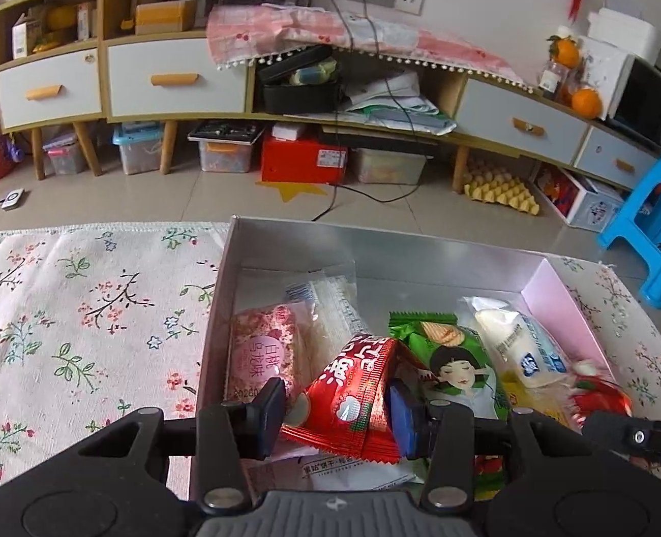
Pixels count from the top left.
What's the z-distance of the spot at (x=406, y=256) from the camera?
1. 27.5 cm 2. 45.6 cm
1
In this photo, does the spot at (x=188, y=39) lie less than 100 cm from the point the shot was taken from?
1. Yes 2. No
1
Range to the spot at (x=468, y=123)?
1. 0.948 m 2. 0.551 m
1
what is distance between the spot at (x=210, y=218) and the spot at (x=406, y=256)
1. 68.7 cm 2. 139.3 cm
1
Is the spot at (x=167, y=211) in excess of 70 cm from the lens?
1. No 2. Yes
2
